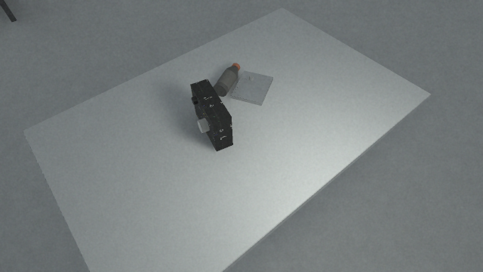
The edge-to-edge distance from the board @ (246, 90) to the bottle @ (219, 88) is 8 mm.
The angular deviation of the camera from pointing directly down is 38°.
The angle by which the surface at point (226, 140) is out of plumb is 0°.
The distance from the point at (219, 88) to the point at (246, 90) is 92 mm.
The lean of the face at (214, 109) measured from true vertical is 90°.
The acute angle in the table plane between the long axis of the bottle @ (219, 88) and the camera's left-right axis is 67°.
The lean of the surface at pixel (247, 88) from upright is 89°.
